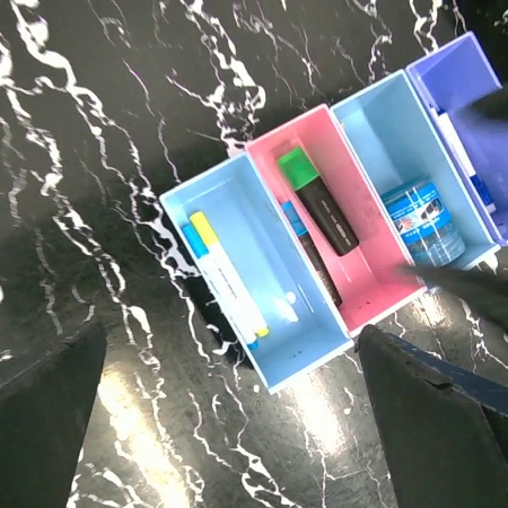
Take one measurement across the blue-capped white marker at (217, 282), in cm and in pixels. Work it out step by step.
Actual size ≈ 12.3 cm
Edges: (183, 226), (256, 347)
Size in pixels = √((256 − 183)² + (347 − 226)²) = 141 px
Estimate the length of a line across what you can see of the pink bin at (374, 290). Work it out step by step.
Actual size ≈ 16.9 cm
Edges: (285, 124), (391, 312)
Size in pixels = √((391 − 285)² + (312 − 124)²) = 216 px
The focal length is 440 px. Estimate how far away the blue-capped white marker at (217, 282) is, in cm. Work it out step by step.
Distance from the camera = focal length × actual size ÷ size in pixels = 440 × 12.3 ÷ 141 = 38.4 cm
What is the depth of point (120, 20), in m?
0.387
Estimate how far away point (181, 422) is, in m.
0.389
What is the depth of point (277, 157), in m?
0.400
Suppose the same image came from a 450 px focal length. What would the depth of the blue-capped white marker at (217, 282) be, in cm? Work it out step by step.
Distance from the camera = focal length × actual size ÷ size in pixels = 450 × 12.3 ÷ 141 = 39.3 cm
